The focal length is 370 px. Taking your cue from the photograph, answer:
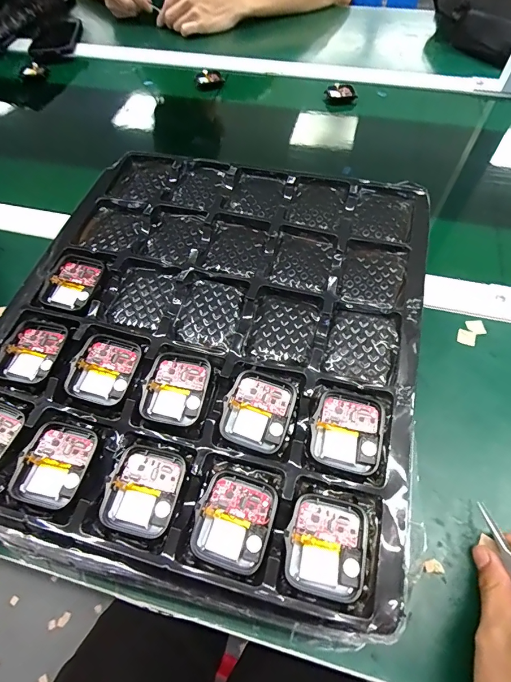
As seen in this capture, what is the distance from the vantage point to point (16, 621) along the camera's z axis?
81.8 cm

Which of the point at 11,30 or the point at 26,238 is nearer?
the point at 26,238

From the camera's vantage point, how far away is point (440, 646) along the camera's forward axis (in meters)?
0.24

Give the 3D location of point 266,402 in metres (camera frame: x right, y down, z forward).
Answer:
(0.006, 0.036, 0.214)

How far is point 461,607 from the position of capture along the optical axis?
0.25 meters

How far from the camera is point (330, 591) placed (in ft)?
0.56

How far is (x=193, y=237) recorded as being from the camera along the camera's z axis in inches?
11.13

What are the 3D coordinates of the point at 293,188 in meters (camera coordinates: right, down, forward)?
(0.031, -0.125, 0.302)

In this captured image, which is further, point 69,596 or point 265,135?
point 265,135

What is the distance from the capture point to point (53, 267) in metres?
0.27

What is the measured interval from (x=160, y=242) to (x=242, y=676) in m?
0.51

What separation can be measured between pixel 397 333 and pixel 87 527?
208mm

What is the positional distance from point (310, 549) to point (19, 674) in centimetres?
97.2

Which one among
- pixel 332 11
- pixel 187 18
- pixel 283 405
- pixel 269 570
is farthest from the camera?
pixel 332 11

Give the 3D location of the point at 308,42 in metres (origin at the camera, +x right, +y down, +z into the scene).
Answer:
(0.126, -0.703, 0.874)

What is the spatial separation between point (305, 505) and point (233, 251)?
0.18m

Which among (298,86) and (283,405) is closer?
(283,405)

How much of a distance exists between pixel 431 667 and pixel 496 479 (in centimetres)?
13.7

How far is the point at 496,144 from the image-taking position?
0.64 meters

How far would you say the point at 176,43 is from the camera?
0.76 meters

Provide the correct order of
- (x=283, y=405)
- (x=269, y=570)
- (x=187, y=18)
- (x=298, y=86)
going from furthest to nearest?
(x=298, y=86) > (x=187, y=18) > (x=283, y=405) > (x=269, y=570)

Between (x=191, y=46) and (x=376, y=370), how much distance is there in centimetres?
83.6

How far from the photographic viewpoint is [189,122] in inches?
40.12
